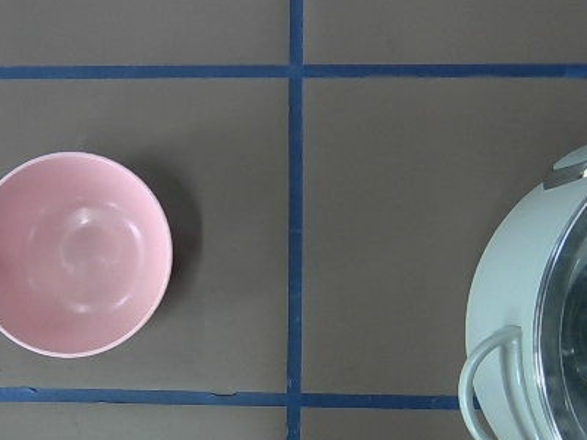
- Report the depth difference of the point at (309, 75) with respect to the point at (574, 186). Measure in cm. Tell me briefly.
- Approximately 10.9 centimetres.
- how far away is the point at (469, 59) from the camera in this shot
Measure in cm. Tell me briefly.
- 51.0 centimetres.
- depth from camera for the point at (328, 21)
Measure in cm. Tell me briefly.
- 51.0 centimetres from the camera.
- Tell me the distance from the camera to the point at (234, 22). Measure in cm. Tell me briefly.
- Roughly 50.8 centimetres from the viewpoint.
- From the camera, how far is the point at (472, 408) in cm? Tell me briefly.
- Around 36.4 centimetres.
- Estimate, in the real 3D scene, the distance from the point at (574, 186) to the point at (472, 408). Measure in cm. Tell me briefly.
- ~13.8 centimetres
